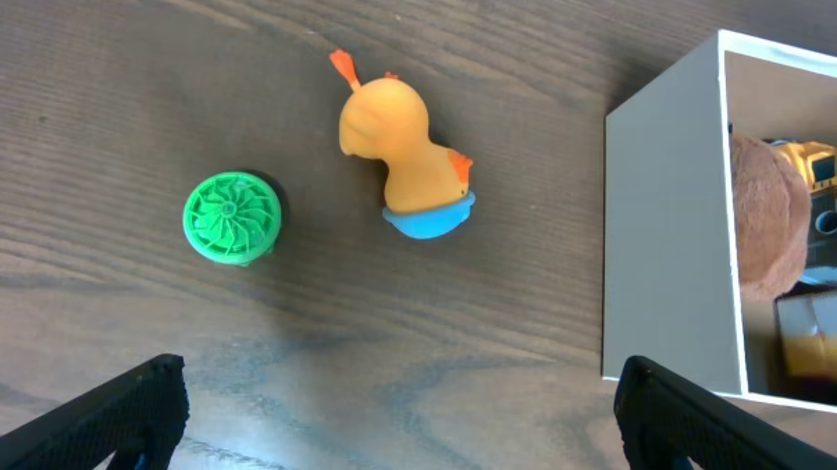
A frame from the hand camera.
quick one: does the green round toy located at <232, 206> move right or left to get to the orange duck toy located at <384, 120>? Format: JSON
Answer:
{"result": "right"}
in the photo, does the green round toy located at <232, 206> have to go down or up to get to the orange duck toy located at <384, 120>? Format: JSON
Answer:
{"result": "up"}
